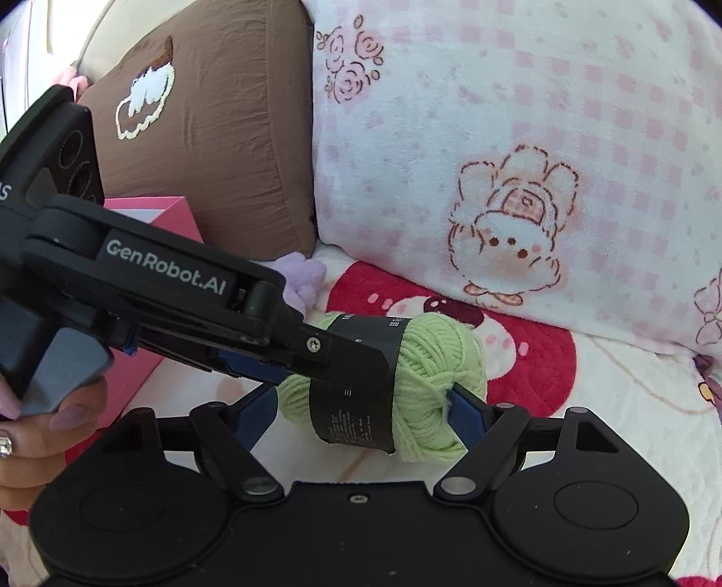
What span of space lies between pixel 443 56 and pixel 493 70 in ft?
0.122

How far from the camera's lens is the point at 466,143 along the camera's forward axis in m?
0.214

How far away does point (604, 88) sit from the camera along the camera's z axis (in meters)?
0.144

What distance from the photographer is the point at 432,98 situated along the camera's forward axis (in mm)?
206

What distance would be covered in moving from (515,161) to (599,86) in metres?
0.093

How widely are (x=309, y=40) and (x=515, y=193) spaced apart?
0.837 ft

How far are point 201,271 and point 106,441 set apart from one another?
5.0 cm

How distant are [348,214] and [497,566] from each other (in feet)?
0.944

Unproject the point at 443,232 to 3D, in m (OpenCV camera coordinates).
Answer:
(0.070, -0.065, 0.261)

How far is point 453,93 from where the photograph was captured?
19.7cm

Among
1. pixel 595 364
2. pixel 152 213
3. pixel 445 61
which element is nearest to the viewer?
pixel 445 61

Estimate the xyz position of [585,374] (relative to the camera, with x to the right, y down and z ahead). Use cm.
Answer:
(17.7, 4.7, 21.5)

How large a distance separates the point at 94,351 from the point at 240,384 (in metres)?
0.155

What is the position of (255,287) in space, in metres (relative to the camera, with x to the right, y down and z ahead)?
(-0.026, -0.007, 0.083)

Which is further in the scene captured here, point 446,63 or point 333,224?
point 333,224

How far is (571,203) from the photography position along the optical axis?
7.95 inches

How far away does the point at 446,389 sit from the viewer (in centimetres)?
12.8

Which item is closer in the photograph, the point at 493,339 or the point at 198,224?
the point at 493,339

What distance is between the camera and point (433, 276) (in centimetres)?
28.9

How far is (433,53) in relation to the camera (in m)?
0.185

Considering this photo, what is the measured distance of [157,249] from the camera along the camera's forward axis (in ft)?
0.229

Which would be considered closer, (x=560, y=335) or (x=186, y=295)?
(x=186, y=295)

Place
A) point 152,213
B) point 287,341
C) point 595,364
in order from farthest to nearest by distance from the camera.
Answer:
point 152,213, point 595,364, point 287,341
